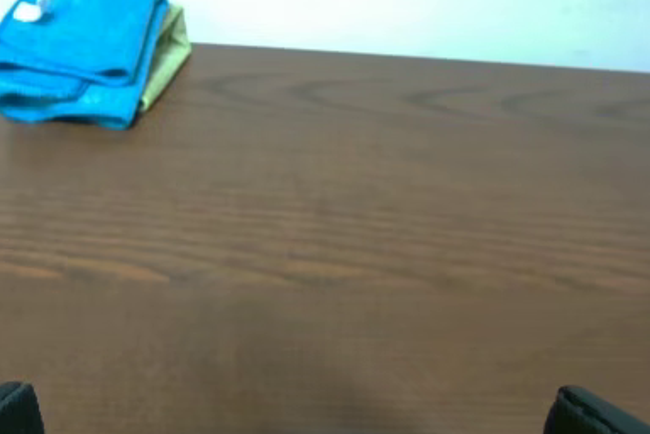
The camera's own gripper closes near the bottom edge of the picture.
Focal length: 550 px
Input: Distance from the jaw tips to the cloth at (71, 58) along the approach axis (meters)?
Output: Approximately 0.375 meters
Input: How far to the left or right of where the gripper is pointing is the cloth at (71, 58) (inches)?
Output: 6.8 inches left
